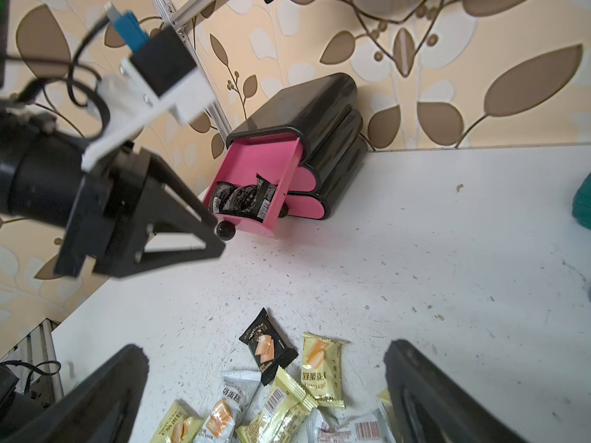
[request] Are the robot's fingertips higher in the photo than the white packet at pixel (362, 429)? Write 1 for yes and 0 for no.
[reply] 1.
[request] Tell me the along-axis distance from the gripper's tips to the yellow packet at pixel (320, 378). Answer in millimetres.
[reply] 106mm.
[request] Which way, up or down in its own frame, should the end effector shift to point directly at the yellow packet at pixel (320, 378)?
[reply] It's down in the gripper's frame.
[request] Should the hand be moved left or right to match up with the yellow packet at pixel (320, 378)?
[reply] The yellow packet at pixel (320, 378)? right.
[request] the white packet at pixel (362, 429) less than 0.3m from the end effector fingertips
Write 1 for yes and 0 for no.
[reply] 1
